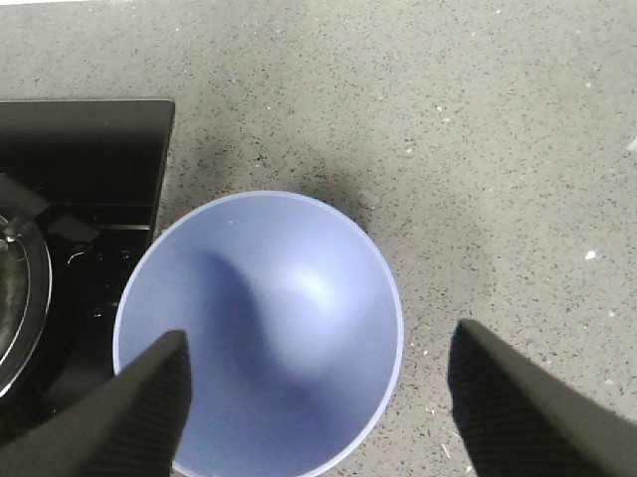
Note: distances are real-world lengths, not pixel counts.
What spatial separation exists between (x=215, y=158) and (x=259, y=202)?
0.110 meters

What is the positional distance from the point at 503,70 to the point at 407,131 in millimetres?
87

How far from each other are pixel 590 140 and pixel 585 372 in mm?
157

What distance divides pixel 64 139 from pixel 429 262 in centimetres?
29.2

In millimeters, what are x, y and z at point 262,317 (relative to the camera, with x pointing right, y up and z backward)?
(-39, -57, -312)

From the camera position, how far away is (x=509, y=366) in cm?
9.0

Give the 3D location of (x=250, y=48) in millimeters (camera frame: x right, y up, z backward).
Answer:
(-58, 146, -397)

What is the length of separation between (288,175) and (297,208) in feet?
0.292

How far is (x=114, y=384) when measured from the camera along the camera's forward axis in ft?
0.288

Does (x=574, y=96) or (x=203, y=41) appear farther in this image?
(x=203, y=41)

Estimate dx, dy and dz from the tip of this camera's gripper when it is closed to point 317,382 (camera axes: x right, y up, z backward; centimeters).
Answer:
(-0.4, -6.0, -17.4)

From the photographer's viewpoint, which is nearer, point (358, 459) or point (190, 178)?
point (358, 459)

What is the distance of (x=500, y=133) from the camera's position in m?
0.348

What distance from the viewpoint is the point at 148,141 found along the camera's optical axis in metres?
0.372

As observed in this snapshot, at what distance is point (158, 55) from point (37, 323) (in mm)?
227

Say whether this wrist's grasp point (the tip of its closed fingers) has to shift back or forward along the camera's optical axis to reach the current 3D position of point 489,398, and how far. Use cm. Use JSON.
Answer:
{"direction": "back", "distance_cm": 2.4}

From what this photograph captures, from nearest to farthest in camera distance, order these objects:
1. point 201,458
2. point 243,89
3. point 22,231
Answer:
point 201,458 → point 22,231 → point 243,89

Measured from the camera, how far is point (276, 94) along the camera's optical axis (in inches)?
14.92

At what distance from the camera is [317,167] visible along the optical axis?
13.94 inches

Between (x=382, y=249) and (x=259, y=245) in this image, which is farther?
(x=382, y=249)

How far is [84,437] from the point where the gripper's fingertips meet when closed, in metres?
0.058

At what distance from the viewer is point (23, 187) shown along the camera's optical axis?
12.70 inches

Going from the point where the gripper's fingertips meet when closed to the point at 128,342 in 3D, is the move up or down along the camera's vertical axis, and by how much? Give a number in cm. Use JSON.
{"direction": "down", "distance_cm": 2.9}

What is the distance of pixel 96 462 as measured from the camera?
6.8 centimetres

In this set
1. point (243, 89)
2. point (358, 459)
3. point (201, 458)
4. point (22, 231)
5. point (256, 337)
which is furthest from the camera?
point (243, 89)

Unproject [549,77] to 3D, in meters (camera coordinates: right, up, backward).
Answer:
(0.167, 0.111, -0.360)

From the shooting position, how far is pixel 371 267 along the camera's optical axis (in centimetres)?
25.8
